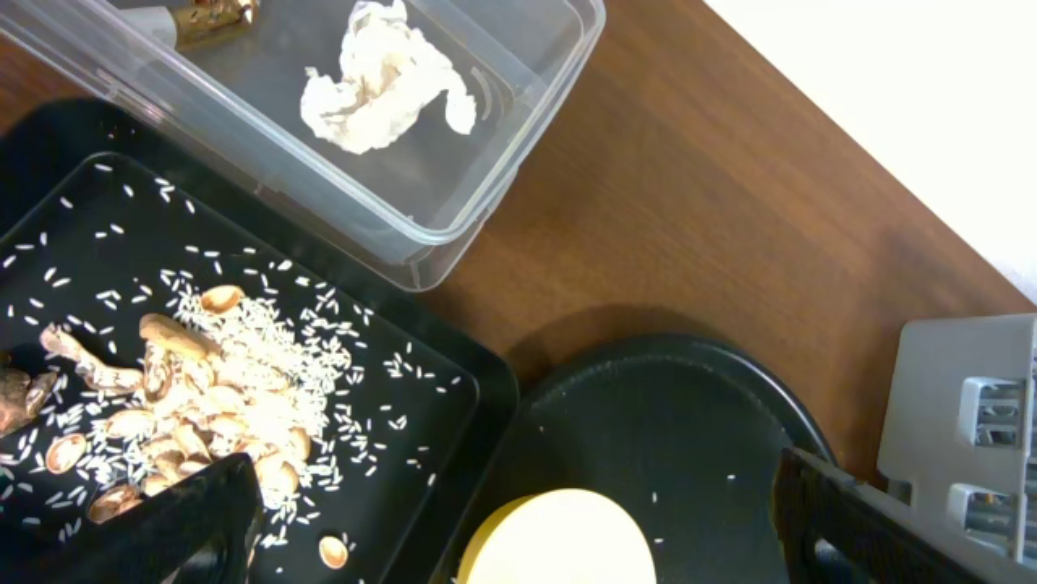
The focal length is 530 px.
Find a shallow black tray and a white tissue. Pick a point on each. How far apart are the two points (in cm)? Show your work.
Shallow black tray: pixel (397, 513), depth: about 30.0 cm
White tissue: pixel (362, 111), depth: about 29.2 cm
Difference in the image plane: about 22.8 cm
Depth difference = 30.0 - 29.2 = 0.8 cm
Straight-line distance = sqrt(difference in the image plane^2 + depth difference^2) = sqrt(22.8^2 + 0.8^2) = 22.8 cm
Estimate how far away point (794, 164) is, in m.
0.504
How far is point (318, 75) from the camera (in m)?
0.273
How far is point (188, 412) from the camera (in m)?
0.261
